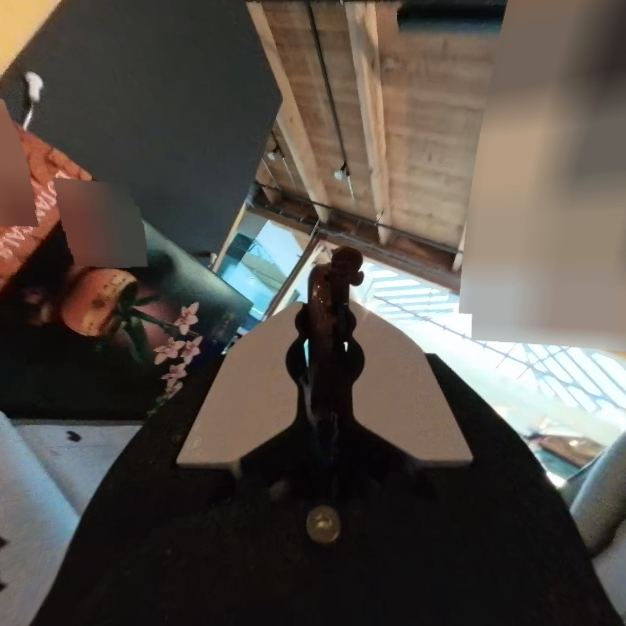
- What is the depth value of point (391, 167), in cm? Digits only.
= 365.7
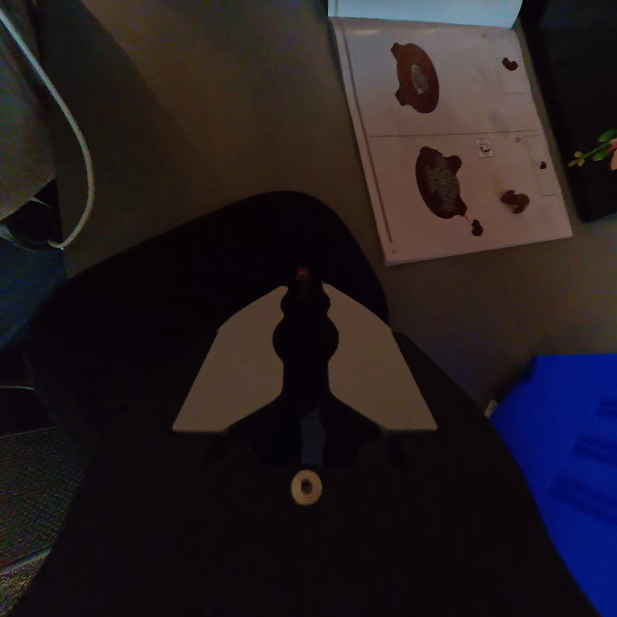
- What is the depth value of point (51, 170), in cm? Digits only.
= 16.4
